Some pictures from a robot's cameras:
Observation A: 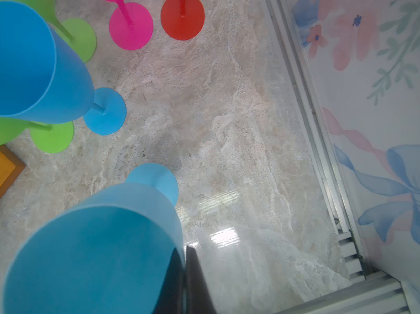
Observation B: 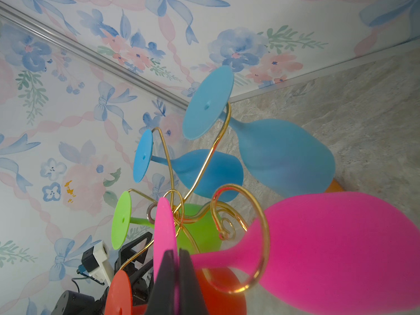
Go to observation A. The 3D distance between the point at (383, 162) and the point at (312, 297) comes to 23.2 cm.
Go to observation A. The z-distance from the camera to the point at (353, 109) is 32.2 cm.
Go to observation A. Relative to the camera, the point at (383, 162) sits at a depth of 30.5 cm.
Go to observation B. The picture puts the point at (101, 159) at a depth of 65.4 cm.
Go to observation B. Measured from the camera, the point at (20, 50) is 49.3 cm away.
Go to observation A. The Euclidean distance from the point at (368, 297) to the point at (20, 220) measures 60.0 cm.
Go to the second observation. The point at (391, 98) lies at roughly 38.0 cm from the camera.
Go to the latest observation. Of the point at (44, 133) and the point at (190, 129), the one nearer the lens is the point at (190, 129).
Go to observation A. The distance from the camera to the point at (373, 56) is 27.3 cm.
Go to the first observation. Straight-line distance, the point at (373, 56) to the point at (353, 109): 7.5 cm.
